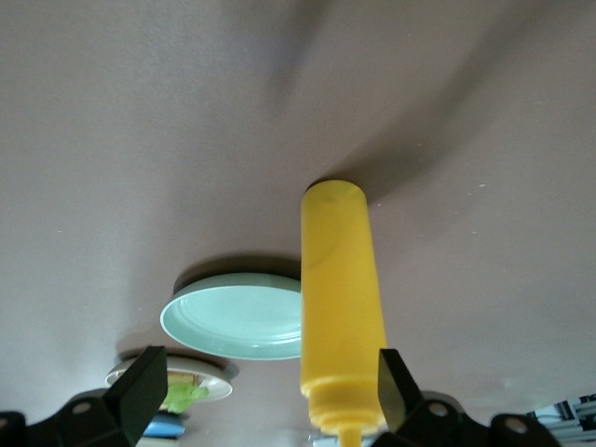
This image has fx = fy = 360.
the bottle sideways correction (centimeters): 3.2 to the right
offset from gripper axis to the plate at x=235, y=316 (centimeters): 6.1 to the left; 7.2 down
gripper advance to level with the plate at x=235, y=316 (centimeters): 24.0
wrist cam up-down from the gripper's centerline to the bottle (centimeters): 1.0 up
